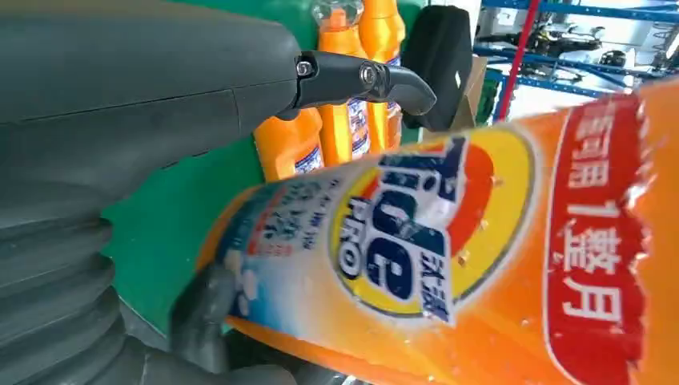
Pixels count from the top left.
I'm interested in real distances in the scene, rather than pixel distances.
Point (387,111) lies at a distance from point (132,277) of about 408 mm.
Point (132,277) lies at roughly 309 mm from the camera.
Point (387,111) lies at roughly 546 mm from the camera.
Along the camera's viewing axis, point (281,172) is 382 mm out.
